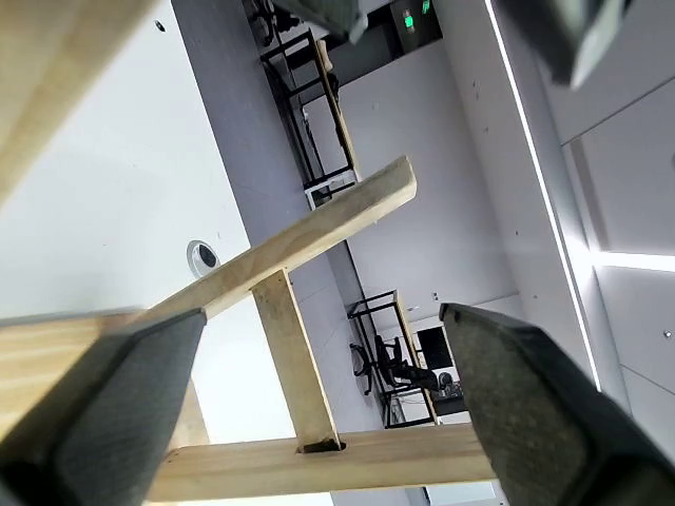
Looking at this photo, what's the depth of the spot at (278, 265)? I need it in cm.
15.8 cm.
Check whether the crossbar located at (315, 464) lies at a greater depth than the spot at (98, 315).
Nope.
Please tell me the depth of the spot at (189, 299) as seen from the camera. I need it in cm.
17.0 cm.
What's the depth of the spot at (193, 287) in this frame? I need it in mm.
172 mm.
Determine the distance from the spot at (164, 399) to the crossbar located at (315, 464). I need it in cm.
11.2 cm.
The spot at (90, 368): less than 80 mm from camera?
Yep.
